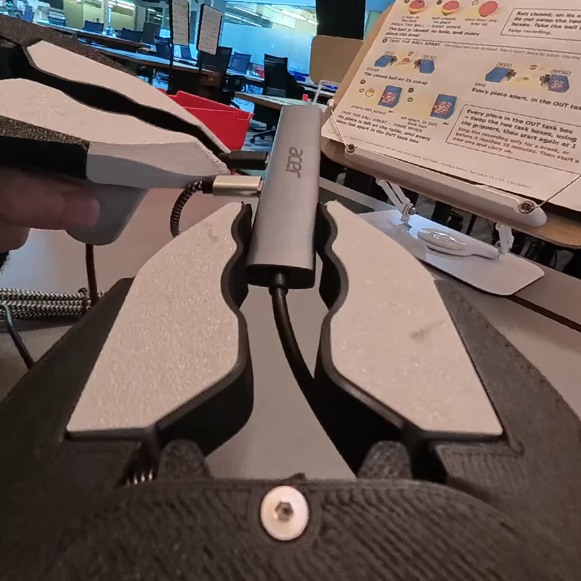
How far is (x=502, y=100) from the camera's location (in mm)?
383

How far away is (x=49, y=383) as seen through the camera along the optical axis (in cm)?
7.3

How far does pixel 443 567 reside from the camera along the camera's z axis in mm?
51

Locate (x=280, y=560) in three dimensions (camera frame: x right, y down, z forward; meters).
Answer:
(-0.001, 0.030, 0.051)

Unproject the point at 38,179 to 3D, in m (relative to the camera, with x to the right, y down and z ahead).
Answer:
(-0.092, -0.042, 0.140)

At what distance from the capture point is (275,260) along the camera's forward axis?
0.116 meters

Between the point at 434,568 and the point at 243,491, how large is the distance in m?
0.023

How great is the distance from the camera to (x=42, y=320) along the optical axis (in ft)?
0.831

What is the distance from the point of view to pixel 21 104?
0.124 m

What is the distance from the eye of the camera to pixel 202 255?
3.96 inches

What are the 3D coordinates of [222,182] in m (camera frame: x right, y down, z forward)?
(-0.027, -0.044, 0.154)

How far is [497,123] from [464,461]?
1.352 ft

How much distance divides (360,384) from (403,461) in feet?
0.046

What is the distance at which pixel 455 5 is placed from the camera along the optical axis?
426 mm

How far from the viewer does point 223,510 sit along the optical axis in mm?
55
